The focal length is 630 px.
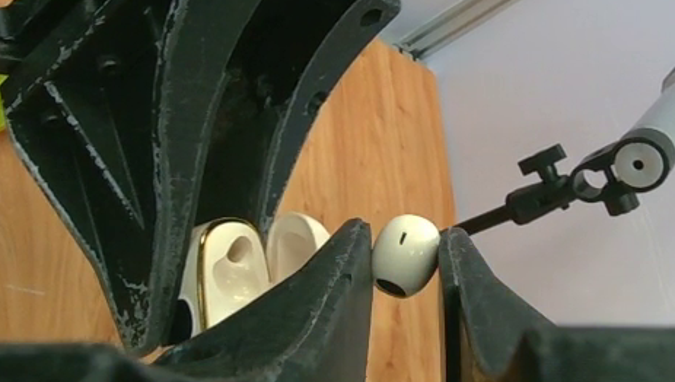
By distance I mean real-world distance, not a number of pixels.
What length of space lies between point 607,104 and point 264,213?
0.603 m

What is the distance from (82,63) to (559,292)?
613 mm

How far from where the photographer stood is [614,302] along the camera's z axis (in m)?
0.629

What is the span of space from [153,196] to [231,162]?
32 millimetres

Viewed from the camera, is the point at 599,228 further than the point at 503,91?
No

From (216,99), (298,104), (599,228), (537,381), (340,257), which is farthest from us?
(599,228)

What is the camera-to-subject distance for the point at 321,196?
2.153ft

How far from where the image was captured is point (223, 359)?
77 millimetres

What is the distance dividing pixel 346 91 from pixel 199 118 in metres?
0.589

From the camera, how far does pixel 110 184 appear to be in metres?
0.182

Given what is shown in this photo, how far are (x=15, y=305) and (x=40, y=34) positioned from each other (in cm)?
29.7

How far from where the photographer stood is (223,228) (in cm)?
18.3

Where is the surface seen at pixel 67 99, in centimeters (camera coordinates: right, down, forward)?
(-7.2, -2.5, 18.0)

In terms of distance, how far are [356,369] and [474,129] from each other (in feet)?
2.435

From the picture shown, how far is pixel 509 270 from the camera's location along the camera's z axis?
0.736m

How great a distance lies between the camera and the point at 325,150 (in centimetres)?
68.2

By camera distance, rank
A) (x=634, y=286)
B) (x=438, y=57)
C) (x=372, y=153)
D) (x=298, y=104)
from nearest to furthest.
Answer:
(x=298, y=104) < (x=634, y=286) < (x=372, y=153) < (x=438, y=57)

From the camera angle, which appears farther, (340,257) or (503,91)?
(503,91)

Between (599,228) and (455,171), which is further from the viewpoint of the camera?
(455,171)

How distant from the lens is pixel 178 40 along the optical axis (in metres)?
0.153

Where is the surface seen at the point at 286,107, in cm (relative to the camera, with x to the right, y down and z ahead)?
(-1.5, -2.5, 19.1)

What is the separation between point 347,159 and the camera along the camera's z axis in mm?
702

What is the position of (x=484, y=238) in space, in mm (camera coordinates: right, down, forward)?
(186, 60, 775)
